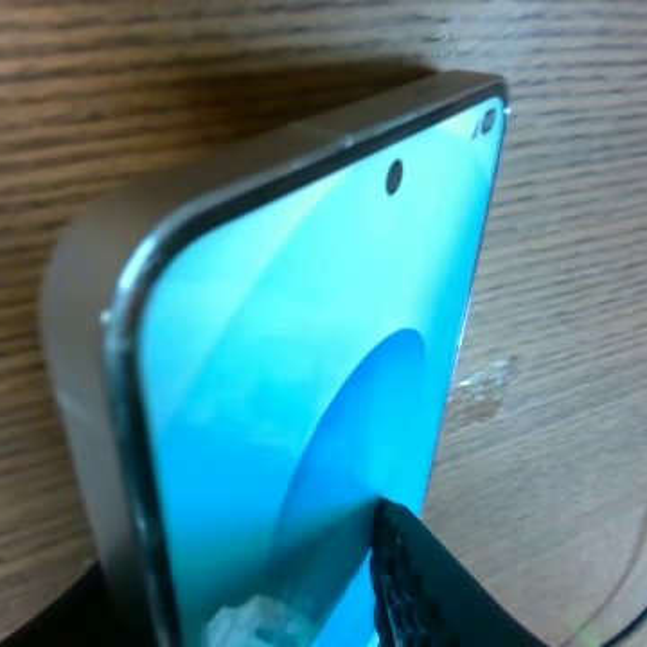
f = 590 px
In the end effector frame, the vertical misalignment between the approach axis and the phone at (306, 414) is 3.3 centimeters up.
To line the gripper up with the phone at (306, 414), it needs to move 0.3 centimeters right.
